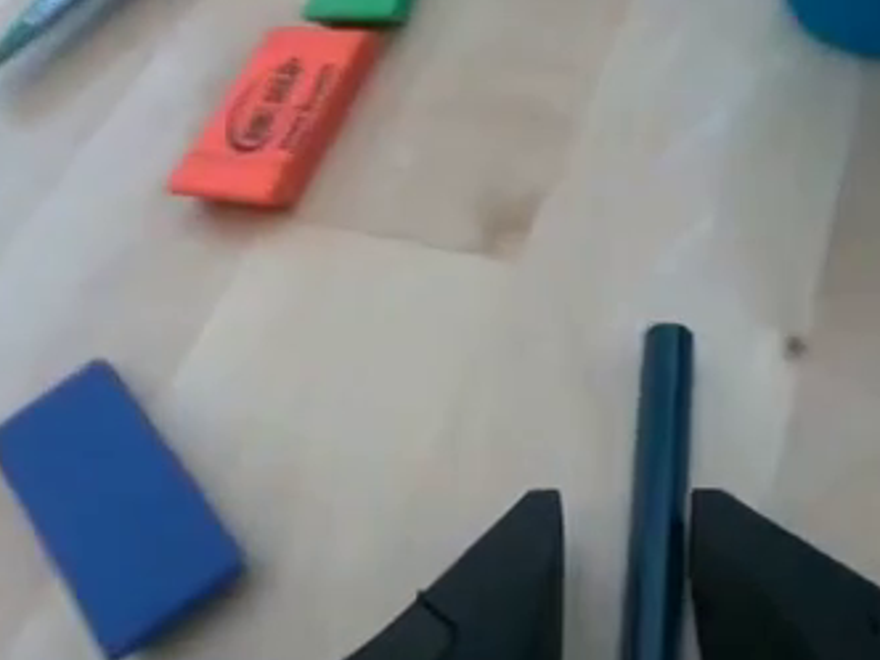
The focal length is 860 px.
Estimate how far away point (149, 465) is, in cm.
12.7
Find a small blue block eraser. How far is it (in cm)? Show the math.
Position in the image: (147, 552)
Opposite edges: (47, 551), (179, 461)
Apparent size = sqrt((179 - 47)^2 + (551 - 461)^2) = 160 px
Real size: about 2.2 cm
Depth = focal length * real size / apparent size = 860 * 2.2 / 160 = 11.8 cm
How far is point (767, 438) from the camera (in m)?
0.124
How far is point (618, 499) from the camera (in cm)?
12.2
